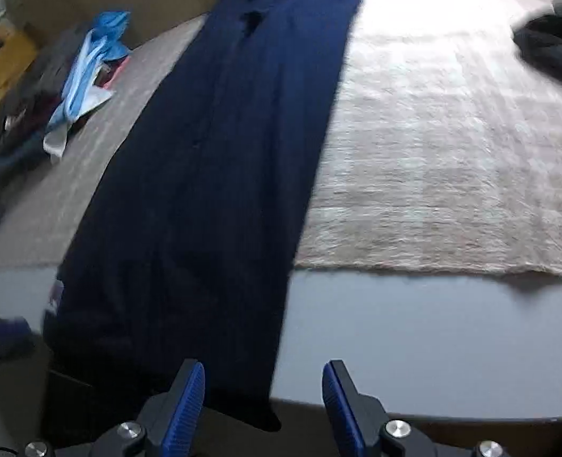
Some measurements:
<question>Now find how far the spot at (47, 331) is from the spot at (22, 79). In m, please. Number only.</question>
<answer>0.569</answer>
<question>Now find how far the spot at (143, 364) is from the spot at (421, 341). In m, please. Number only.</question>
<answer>0.168</answer>
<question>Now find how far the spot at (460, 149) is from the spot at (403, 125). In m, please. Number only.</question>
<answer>0.044</answer>
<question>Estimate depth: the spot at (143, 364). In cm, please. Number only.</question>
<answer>18.7</answer>
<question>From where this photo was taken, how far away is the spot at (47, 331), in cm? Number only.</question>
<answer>24.8</answer>
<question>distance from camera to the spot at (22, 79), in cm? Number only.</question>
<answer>47.0</answer>
